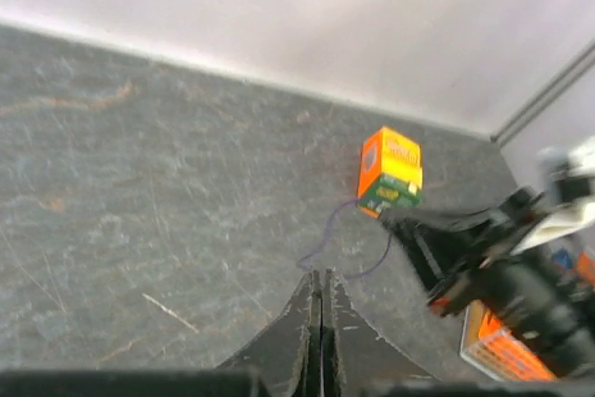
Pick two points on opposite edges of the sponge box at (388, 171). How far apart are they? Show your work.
Real span ≈ 9.4 cm
Endpoints: (360, 171), (421, 171)
Span in the image = 421 − 360 = 61 px
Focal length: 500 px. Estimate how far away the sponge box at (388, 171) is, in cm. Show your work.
Depth = focal length × real span ÷ span in the image = 500 × 9.4 ÷ 61 = 77.0 cm
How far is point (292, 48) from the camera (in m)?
0.795
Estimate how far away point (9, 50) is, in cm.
60.3
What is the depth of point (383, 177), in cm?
71.1
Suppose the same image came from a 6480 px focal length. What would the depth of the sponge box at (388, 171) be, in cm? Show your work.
Depth = focal length × real span ÷ span in the image = 6480 × 9.4 ÷ 61 = 998.6 cm
